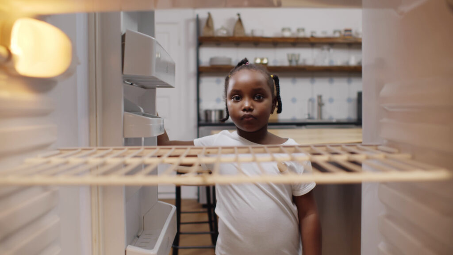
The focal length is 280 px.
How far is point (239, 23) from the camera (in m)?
3.139
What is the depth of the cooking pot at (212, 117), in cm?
299.8
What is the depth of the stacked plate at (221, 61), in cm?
302.7
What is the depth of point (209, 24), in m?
3.105
